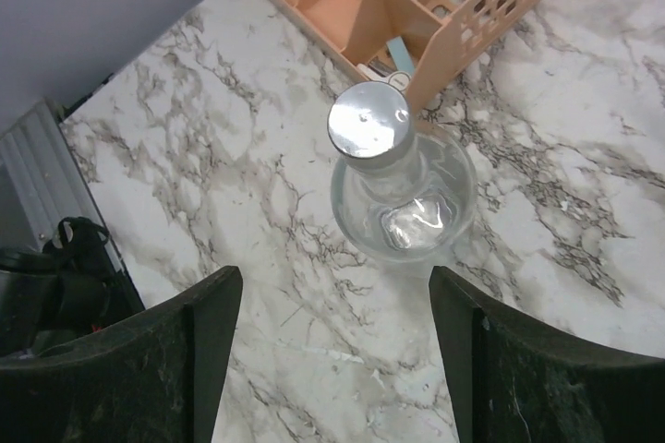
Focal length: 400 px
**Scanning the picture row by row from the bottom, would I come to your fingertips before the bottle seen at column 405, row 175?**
yes

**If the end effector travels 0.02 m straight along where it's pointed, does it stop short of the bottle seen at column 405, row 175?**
yes

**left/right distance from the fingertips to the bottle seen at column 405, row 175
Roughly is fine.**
1 in right

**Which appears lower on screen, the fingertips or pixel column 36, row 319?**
pixel column 36, row 319

